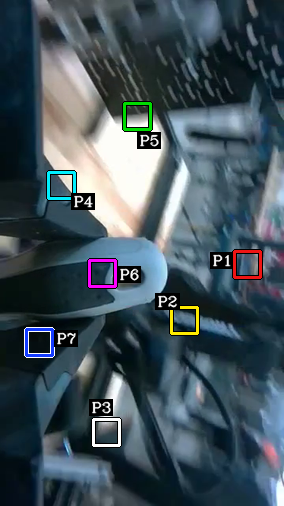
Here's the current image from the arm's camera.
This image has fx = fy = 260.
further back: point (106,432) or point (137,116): point (106,432)
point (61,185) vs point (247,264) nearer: point (61,185)
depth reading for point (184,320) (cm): 31.7
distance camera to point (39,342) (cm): 7.6
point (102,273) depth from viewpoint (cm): 8.2
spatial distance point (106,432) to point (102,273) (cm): 55.2
